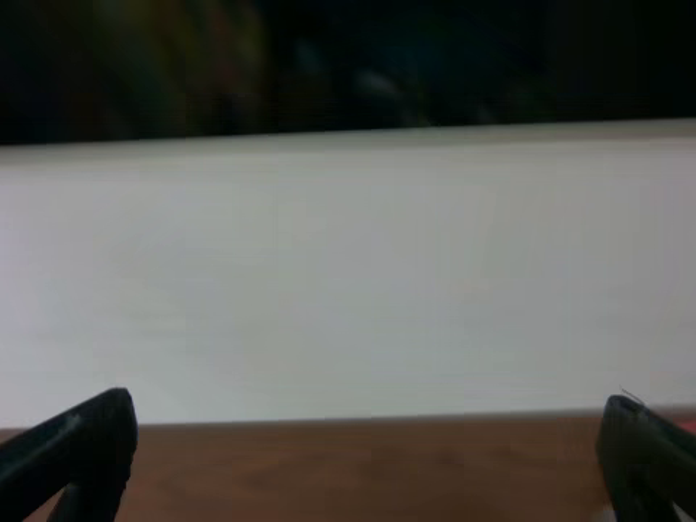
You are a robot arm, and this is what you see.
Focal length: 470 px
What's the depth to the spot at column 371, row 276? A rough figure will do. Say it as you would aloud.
fifty-six centimetres
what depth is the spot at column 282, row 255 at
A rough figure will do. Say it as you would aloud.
fifty-six centimetres
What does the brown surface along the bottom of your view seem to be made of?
Wood, or something wood-like
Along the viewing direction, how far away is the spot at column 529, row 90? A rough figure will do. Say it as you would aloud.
fifty-three centimetres
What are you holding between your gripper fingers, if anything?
Nothing that I can see
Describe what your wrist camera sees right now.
A broad, plain white panel or surface stretches across the middle of the view, with a brown, wood-like surface below it. The area above is dark and blurry, with faint patches of colour. Two black gripper fingers show at the lower left and lower right corners.
